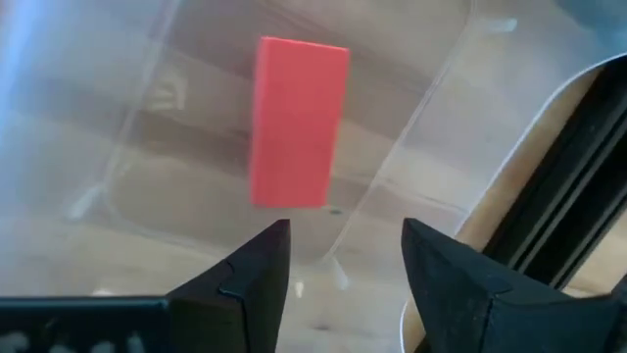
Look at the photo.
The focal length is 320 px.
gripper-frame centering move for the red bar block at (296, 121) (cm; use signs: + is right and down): (-1.9, -3.5)
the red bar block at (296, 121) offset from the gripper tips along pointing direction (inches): 0.7
